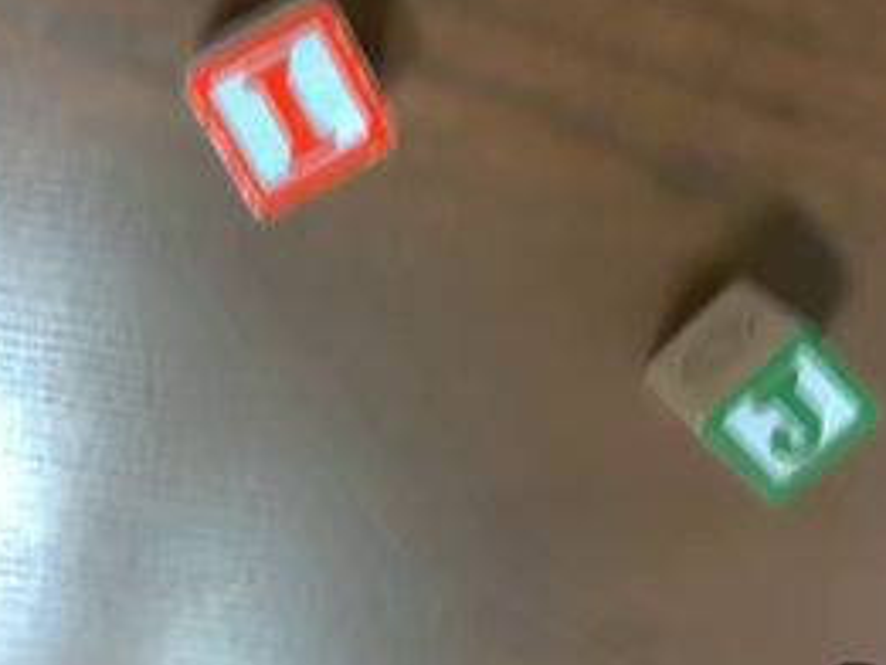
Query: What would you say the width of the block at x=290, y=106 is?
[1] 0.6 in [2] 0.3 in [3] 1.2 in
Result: 3
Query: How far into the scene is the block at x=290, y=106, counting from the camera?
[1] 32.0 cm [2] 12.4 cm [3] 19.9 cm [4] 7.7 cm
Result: 3
